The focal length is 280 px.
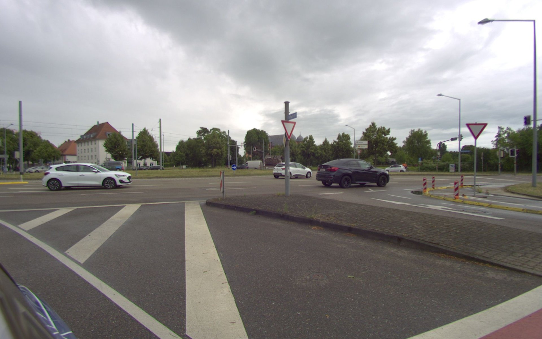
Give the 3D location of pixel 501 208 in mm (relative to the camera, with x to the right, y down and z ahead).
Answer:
(7239, 1207, 8685)

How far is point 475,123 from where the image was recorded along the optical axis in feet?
41.2

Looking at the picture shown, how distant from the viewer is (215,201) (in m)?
9.75

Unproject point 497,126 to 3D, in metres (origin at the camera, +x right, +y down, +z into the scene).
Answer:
(42.08, -7.48, 51.35)

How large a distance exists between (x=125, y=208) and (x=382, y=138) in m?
56.9

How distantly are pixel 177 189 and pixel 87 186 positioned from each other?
15.9 ft

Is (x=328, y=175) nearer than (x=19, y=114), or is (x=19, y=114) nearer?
(x=328, y=175)

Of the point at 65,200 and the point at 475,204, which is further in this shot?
the point at 65,200

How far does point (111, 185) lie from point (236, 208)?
1109 cm

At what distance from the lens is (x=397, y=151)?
60.1 metres

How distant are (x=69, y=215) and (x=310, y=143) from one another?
230 ft

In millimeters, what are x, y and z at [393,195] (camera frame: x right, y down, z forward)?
(5582, 1173, 12402)

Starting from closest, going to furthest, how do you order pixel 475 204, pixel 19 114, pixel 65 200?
pixel 475 204, pixel 65 200, pixel 19 114

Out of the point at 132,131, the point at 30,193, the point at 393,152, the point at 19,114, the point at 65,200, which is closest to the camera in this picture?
the point at 65,200

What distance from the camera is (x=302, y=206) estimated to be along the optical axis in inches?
318

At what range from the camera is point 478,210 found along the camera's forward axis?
811 cm

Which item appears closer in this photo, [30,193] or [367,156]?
[30,193]

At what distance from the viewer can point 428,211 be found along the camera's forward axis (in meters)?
7.93

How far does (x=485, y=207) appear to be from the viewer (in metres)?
8.81

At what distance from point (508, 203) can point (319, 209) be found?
7511mm

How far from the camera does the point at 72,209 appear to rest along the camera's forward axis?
935 centimetres

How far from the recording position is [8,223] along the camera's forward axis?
24.1 ft

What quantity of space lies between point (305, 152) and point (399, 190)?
61.1 m
